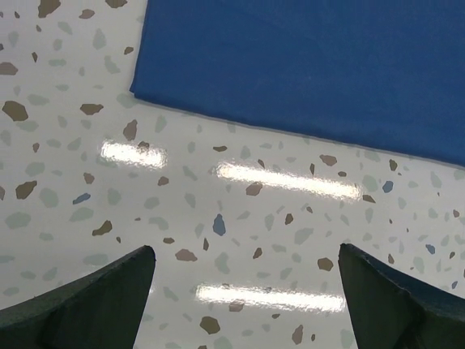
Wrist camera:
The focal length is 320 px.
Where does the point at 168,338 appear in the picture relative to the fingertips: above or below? below
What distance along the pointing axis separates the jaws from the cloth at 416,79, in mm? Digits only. 273
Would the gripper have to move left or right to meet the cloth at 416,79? right
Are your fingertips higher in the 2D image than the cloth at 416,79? no
